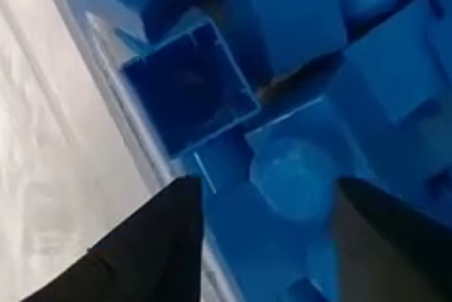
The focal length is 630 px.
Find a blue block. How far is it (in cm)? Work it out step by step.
Position in the image: (188, 84)
Opposite edges: (164, 43), (216, 136)
Span in the image = √((216 − 164)² + (136 − 43)²) = 107 px
True span ≈ 3.1 cm
Distance from the camera = focal length × true span / span in the image = 630 × 3.1 / 107 = 18.3 cm
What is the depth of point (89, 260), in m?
0.07
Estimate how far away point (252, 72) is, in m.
0.22
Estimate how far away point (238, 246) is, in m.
0.21
